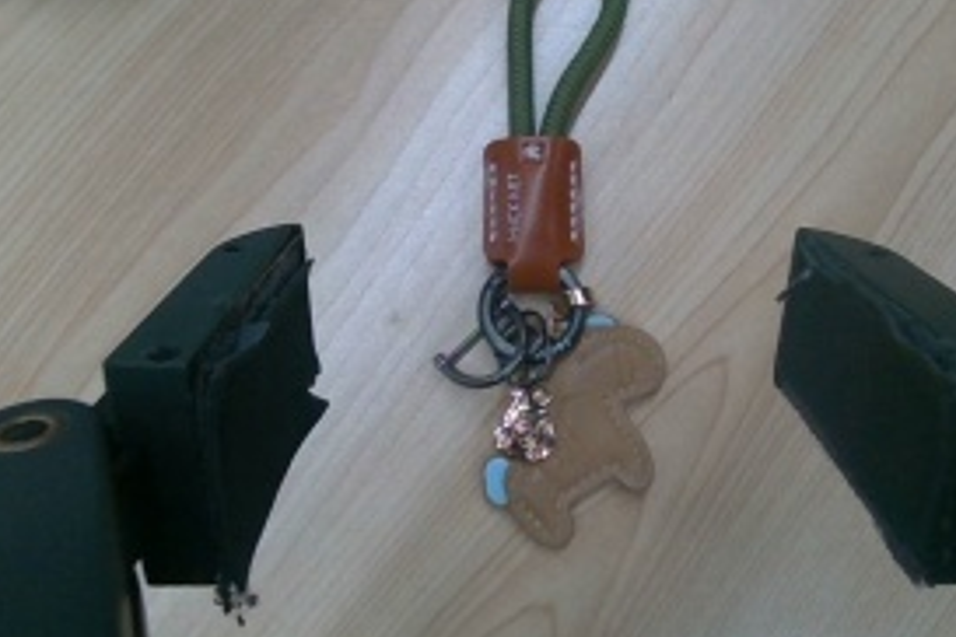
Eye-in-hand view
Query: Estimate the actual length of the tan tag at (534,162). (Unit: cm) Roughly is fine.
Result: Estimated 4 cm.
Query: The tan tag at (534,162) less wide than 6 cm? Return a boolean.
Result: true
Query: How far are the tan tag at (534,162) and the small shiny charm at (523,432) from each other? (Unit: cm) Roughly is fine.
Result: ~7 cm
